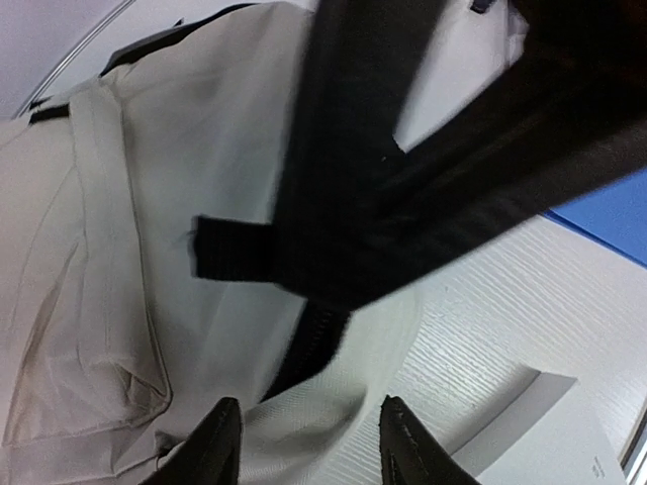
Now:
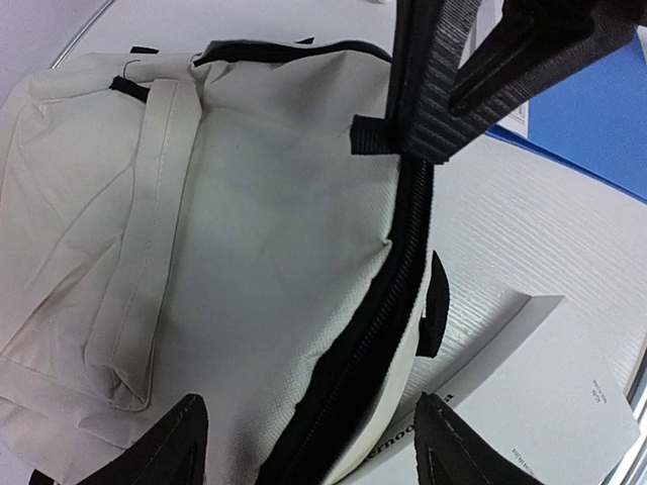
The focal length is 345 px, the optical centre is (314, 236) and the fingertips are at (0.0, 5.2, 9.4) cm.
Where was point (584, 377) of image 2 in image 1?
[587, 454]
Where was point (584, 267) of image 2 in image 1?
[593, 340]
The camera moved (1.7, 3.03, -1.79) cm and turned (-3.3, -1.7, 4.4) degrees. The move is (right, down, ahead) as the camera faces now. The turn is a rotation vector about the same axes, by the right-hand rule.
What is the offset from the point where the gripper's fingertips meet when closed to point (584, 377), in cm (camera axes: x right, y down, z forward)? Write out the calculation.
In image 1: (587, 454)
Lens distortion: too large to triangulate
Depth ≈ 17.0 cm
Right of the camera ≈ 18.3 cm
Down from the camera ≈ 9.6 cm
From the fingertips = (right, down, depth) − fingertips = (18.3, 9.6, 17.0) − (0.0, 5.2, 9.4) = (18.3, 4.4, 7.6) cm
Between the fingers? no
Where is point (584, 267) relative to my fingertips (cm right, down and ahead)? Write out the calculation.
In image 1: (593, 340)
Lens distortion: too large to triangulate
Depth ≈ 22.4 cm
Right of the camera ≈ 22.3 cm
Down from the camera ≈ 2.6 cm
From the fingertips = (right, down, depth) − fingertips = (22.3, 2.6, 22.4) − (0.0, 5.2, 9.4) = (22.3, -2.6, 13.0) cm
Between the fingers? no
